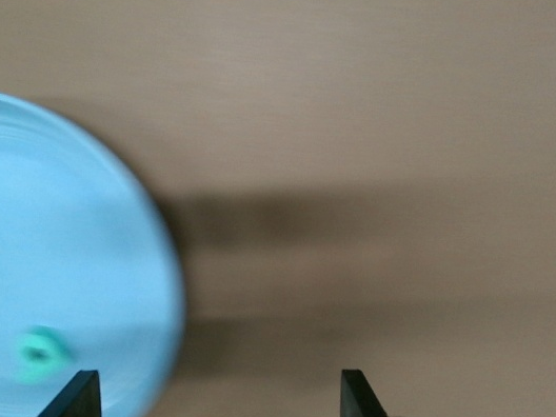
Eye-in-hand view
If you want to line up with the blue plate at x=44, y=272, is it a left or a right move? left
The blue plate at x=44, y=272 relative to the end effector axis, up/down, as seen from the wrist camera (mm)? 32 up
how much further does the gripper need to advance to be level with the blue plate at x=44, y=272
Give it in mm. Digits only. 54
